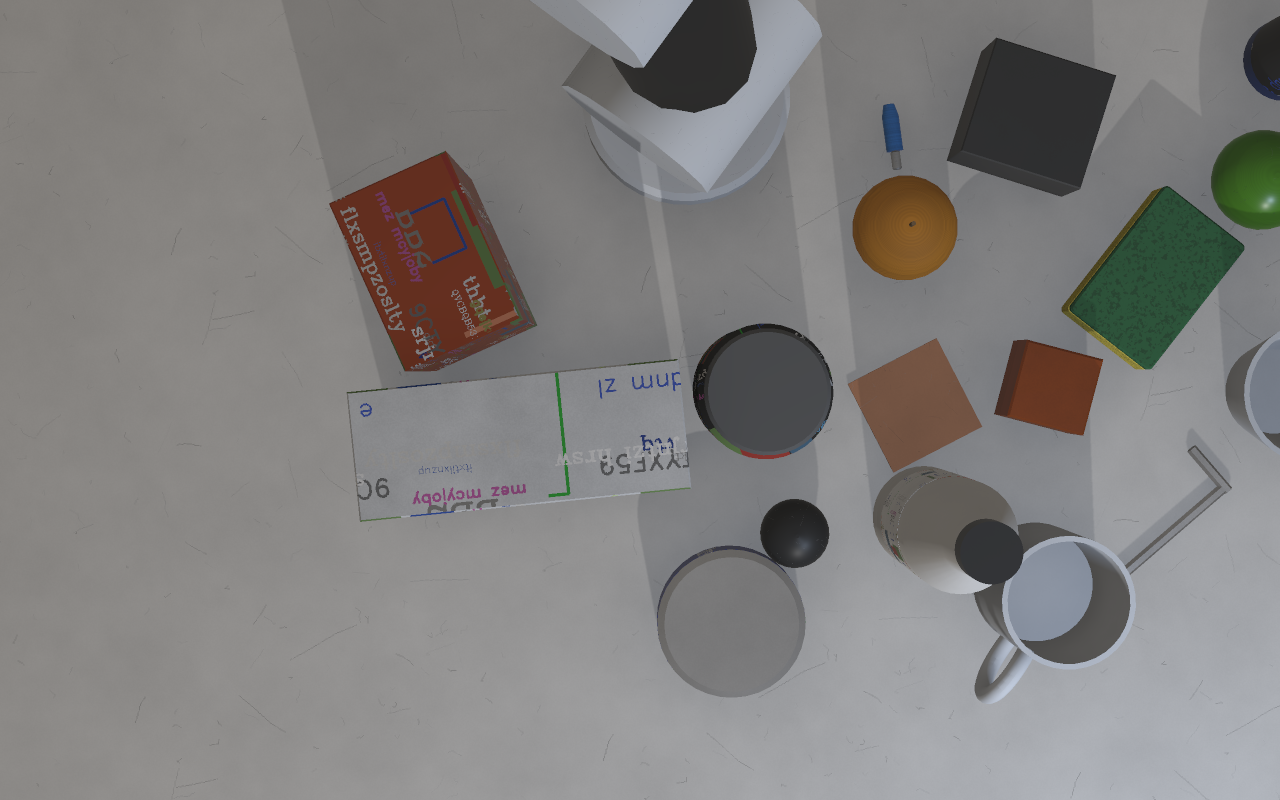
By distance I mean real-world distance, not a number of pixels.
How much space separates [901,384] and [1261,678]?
27.4 centimetres

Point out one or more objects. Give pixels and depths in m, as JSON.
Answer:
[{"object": "box", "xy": [433, 264], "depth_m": 1.030}, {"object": "ball", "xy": [794, 533], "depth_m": 1.153}]

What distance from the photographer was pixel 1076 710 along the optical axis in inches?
47.01

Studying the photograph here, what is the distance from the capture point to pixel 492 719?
1.194 metres

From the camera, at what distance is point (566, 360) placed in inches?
46.88

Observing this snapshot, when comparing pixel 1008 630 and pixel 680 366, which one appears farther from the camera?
pixel 680 366

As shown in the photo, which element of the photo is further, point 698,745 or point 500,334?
point 698,745

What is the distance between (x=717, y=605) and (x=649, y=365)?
0.746 feet

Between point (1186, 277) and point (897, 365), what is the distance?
17.1 centimetres

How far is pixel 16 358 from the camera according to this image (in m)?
1.191

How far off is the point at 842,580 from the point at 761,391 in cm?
18.1

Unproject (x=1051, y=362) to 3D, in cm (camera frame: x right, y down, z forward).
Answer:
(23.2, -2.1, 114.6)

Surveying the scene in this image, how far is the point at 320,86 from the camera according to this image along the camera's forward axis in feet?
3.899

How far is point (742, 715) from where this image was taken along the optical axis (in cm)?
119.4

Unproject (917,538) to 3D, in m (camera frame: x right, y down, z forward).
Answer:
(0.142, 0.071, 1.039)

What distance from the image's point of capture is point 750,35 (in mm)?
949

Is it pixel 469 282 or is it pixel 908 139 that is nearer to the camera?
pixel 469 282

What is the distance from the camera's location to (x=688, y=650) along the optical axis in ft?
3.800
